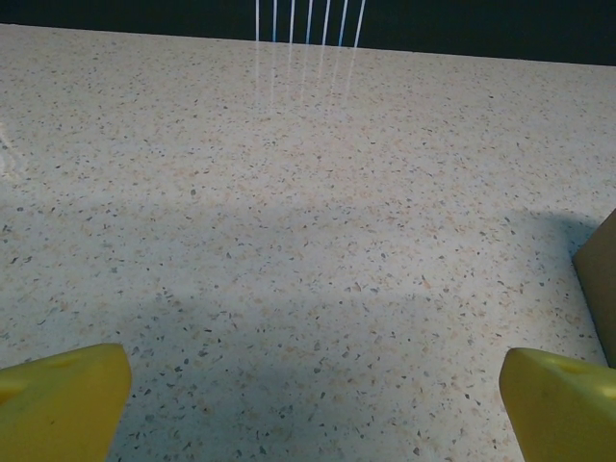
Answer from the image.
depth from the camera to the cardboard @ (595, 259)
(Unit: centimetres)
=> 21.4
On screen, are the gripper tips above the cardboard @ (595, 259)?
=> no
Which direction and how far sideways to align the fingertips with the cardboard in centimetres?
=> 16.3 to the right
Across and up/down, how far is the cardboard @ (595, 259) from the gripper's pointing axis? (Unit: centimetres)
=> 16.3 to the right and 3.9 down
